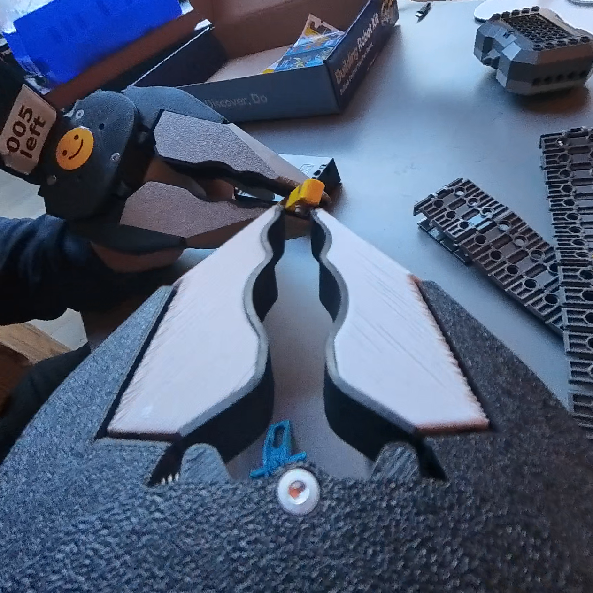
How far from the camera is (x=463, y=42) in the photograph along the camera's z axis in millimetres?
376

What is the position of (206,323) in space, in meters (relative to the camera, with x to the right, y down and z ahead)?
(-0.020, 0.005, 0.086)

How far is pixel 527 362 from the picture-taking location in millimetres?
182

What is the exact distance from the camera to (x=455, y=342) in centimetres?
8.2

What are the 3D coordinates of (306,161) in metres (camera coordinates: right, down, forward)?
(0.009, -0.115, 0.303)

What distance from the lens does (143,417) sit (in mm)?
68

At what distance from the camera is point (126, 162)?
19.3 cm

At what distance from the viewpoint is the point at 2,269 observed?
31.5cm

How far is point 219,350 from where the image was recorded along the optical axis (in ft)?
0.262

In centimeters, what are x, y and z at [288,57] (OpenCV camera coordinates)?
(-1.0, -34.1, 49.5)

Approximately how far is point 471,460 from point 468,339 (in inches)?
1.07

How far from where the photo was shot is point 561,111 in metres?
0.266

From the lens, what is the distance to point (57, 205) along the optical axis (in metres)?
0.200
